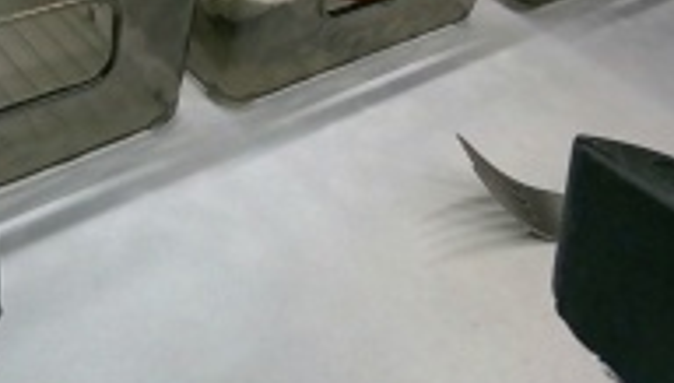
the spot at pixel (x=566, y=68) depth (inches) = 14.0
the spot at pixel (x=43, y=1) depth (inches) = 7.1
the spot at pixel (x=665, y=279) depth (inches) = 3.5
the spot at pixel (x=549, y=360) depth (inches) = 9.3
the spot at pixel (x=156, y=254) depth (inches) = 8.6
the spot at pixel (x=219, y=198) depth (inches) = 9.5
